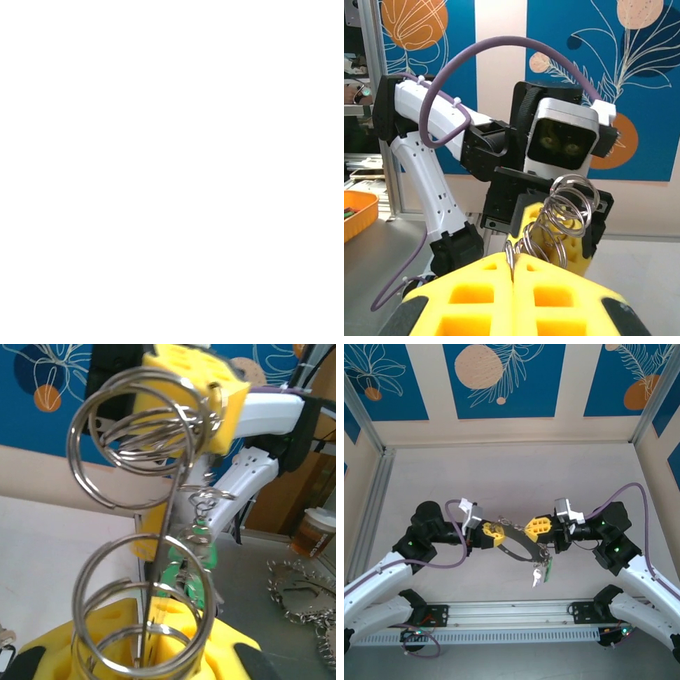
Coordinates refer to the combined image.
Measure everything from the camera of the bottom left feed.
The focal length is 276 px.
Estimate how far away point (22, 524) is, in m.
0.625
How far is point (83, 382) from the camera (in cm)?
62.0
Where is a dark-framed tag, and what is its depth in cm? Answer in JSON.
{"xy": [0, 652], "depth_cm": 36.7}
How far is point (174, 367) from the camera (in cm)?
11.3
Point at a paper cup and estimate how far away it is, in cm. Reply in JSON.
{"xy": [316, 529], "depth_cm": 73.4}
